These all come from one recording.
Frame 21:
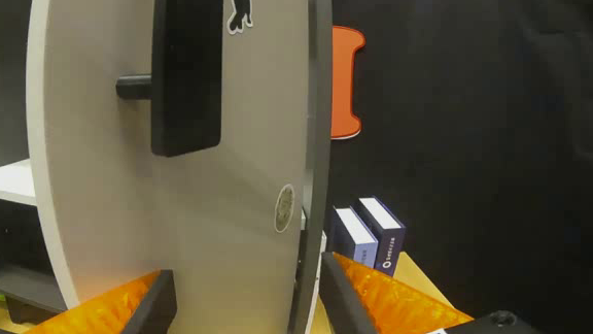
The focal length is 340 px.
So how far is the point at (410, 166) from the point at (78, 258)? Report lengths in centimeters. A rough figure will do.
81 centimeters.
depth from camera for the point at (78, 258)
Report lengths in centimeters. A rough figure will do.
10 centimeters.
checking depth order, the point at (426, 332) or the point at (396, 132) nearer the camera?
The point at (426, 332).
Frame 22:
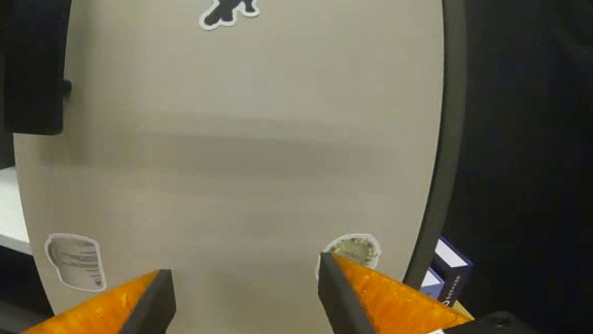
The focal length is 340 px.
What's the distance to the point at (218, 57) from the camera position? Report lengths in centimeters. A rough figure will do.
15 centimeters.
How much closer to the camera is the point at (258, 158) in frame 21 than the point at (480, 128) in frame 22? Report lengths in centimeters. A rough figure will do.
49 centimeters.
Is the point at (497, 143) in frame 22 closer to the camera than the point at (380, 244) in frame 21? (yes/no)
No.
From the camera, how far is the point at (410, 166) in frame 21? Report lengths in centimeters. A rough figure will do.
82 centimeters.
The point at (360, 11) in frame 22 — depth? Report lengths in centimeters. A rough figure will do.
16 centimeters.
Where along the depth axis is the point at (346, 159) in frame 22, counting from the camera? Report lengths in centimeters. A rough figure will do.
18 centimeters.
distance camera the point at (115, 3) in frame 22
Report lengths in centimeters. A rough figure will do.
13 centimeters.
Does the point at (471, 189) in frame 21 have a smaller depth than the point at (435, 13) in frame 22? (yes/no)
No.
